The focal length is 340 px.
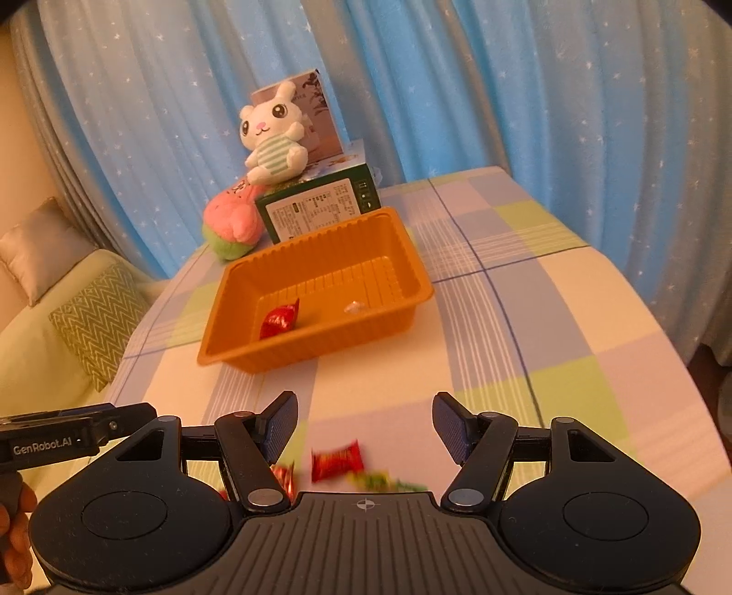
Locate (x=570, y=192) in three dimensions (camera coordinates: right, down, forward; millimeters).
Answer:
(525, -319, 723)

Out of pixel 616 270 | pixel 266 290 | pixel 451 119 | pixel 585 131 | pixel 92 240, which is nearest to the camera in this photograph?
pixel 616 270

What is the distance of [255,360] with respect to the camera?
0.373 meters

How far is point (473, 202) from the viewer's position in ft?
1.906

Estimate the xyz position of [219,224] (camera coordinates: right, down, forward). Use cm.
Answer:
(-29.4, -18.4, 62.8)

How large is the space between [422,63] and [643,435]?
833 millimetres

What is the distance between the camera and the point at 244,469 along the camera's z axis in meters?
0.066

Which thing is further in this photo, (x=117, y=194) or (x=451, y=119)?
(x=117, y=194)

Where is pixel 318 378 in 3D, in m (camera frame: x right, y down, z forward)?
(-0.052, 0.068, 0.372)

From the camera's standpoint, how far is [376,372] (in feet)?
1.168

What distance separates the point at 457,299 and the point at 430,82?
0.607 m

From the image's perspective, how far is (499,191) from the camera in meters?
0.590

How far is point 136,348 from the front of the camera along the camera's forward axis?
54.4cm

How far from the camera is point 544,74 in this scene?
0.559 metres

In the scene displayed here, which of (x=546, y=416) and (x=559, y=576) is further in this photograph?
(x=546, y=416)

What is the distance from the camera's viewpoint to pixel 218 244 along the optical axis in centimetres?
64.7

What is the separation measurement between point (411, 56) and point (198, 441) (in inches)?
34.24

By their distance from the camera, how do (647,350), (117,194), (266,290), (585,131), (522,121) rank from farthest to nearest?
1. (117,194)
2. (522,121)
3. (585,131)
4. (266,290)
5. (647,350)

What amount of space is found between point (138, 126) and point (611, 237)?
5.145 feet

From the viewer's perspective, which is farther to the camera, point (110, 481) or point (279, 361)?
point (279, 361)

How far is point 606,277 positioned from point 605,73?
55.9 centimetres

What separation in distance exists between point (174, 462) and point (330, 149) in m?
0.665

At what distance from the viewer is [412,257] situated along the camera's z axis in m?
0.378
